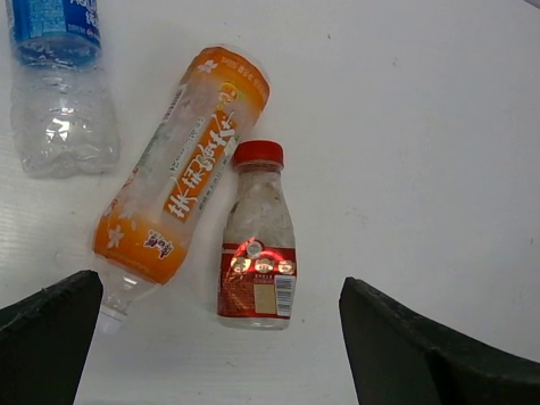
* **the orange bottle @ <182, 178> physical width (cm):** 5
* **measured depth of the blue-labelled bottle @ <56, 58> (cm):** 29
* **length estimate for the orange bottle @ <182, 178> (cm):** 20
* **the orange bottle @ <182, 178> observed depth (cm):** 29
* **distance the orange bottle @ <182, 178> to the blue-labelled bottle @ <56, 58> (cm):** 12
